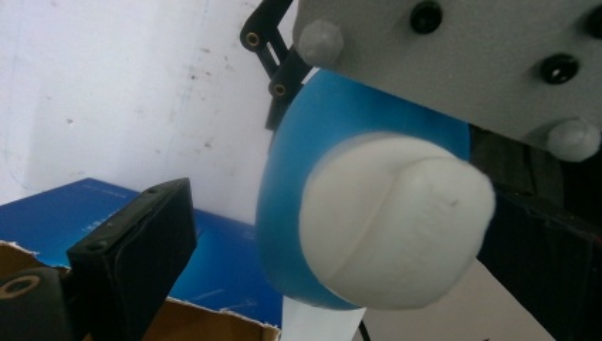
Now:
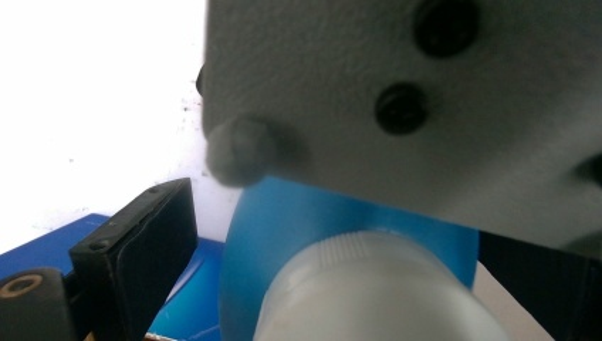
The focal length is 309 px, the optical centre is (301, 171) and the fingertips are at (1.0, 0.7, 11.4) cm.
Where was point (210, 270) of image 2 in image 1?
[212, 239]
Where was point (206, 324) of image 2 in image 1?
[208, 288]
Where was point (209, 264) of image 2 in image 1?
[210, 235]
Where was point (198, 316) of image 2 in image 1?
[201, 281]
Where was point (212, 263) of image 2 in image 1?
[213, 234]
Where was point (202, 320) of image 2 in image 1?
[205, 284]
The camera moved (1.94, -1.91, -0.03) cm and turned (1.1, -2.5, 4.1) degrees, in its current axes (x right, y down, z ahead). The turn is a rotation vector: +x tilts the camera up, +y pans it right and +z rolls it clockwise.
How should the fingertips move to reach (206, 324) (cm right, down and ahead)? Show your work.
In image 1: (208, 288)
Lens distortion: small
With the camera's turn undone = (208, 288) rotated by (-1.1, 2.5, -4.1) degrees = (231, 299)
Shift in x = 231 - 206 = 25 px
Pixels from centre = 231 - 301 = -70 px
Depth = (focal length * move right - pixels from centre * move ahead) / shift = (309 * 1.94 - (-70) * (-0.03)) / 25 = (599.46 - 2.1) / 25 = 597.36 / 25 = 23.9 cm
Right of the camera ≈ -7.4 cm
Down from the camera ≈ 12.0 cm
Offset = (right, down, depth) - fingertips = (-7.4, 12.0, 23.9) - (1.0, 0.7, 11.4) = (-8.4, 11.3, 12.5) cm
Would closing now pinch that exact spot? no
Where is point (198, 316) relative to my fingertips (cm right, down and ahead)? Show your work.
In image 1: (201, 281)
Lens distortion: small
With the camera's turn undone = (201, 281) rotated by (-1.1, 2.5, -4.1) degrees = (223, 293)
Shift in x = 223 - 198 = 25 px
Pixels from centre = 223 - 301 = -78 px
Depth = (focal length * move right - pixels from centre * move ahead) / shift = (309 * 1.94 - (-78) * (-0.03)) / 25 = (599.46 - 2.34) / 25 = 597.12 / 25 = 23.9 cm
Right of the camera ≈ -8.1 cm
Down from the camera ≈ 11.3 cm
Offset = (right, down, depth) - fingertips = (-8.1, 11.3, 23.9) - (1.0, 0.7, 11.4) = (-9.1, 10.6, 12.5) cm
Would closing now pinch that exact spot? no
